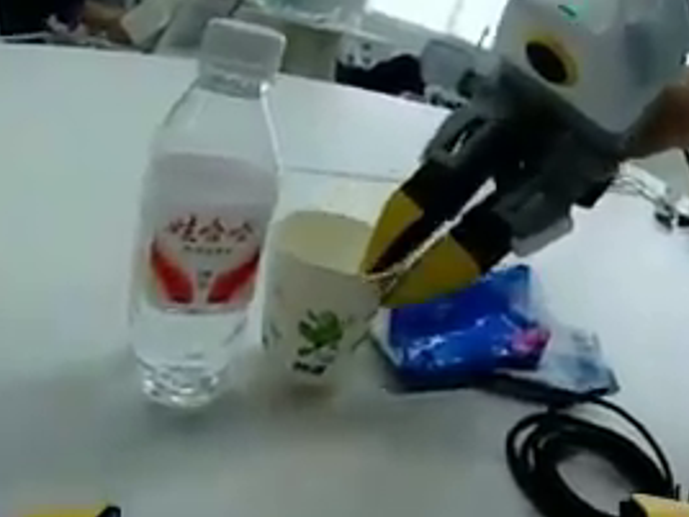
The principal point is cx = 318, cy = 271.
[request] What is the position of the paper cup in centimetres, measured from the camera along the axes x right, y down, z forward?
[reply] (-1.7, 0.9, 26.1)
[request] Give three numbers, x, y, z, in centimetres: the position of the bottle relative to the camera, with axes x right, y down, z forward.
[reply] (-5.4, -3.9, 19.9)
